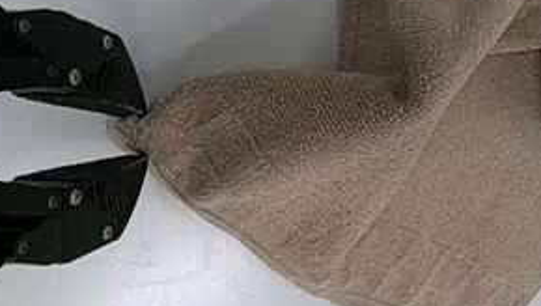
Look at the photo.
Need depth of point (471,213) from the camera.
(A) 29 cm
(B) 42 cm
(A) 29 cm

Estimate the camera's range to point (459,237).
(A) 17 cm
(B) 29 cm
(B) 29 cm

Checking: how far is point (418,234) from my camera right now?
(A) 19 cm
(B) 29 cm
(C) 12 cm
(B) 29 cm

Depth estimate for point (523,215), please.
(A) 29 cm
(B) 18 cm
(A) 29 cm

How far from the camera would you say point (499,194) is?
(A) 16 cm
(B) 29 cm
(B) 29 cm

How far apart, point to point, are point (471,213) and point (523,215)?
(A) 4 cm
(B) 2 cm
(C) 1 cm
(A) 4 cm

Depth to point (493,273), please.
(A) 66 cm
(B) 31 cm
(B) 31 cm

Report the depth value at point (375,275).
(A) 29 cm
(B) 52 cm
(A) 29 cm

